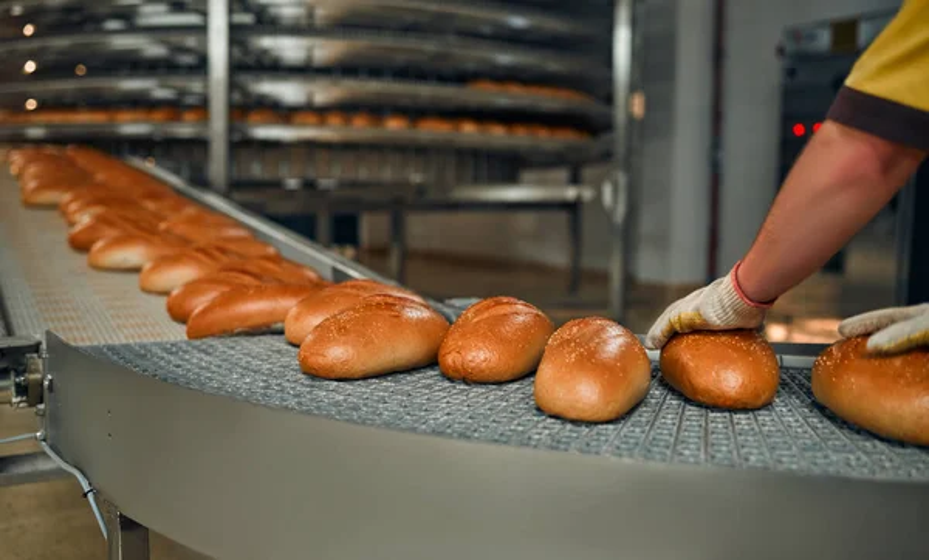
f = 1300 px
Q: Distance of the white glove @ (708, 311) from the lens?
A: 1.7 m
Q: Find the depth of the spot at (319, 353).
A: 1.7 m
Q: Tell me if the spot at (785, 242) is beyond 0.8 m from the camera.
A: yep
